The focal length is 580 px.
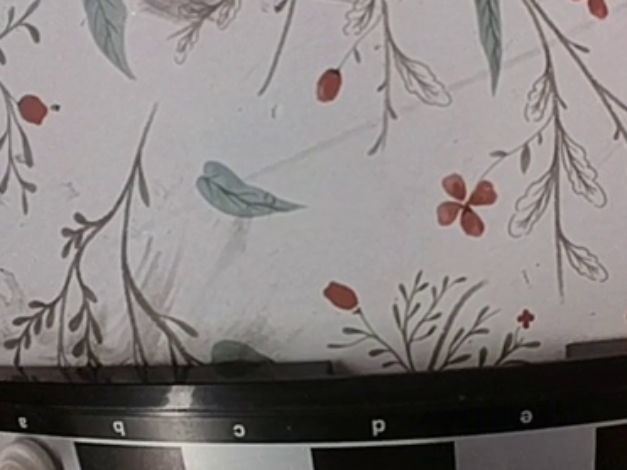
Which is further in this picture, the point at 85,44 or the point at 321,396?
the point at 85,44

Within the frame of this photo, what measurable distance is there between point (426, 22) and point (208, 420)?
4.09 inches

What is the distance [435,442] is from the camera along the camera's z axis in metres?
0.116

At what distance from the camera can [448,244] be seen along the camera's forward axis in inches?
5.08

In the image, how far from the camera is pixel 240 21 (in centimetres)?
13.5

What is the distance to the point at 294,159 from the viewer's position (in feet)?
0.441

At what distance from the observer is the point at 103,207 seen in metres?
0.145

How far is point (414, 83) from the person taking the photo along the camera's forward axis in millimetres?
128

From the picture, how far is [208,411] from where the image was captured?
0.125m

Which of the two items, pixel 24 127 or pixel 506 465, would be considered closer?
pixel 506 465

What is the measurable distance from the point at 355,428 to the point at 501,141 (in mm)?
72

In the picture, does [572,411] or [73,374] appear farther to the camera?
[73,374]

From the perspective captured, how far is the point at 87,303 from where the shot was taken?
14.8 centimetres

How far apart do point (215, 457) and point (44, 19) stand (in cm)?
12.6

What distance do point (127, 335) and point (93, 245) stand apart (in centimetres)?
2.5

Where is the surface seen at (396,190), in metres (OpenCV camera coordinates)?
(0.019, -0.010, 0.130)

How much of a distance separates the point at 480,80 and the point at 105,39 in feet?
0.318

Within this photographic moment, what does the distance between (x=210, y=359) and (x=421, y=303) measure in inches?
2.15

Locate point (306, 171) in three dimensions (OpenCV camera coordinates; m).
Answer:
(-0.002, -0.015, 0.134)

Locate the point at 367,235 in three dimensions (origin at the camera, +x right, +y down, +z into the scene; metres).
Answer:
(0.012, 0.000, 0.132)

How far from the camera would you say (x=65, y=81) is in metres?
0.145
